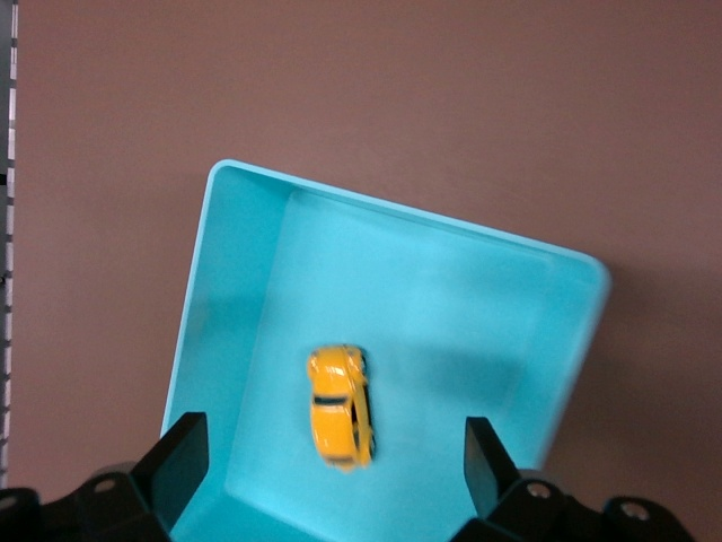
1. If the jaws kept going straight ahead, would they pass within 5 cm of the yellow beetle car located at 342,429? Return JSON.
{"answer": false}
2. Is the gripper going to be short of the yellow beetle car located at 342,429 even after moving 8 cm in the direction it points? Return JSON.
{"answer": true}
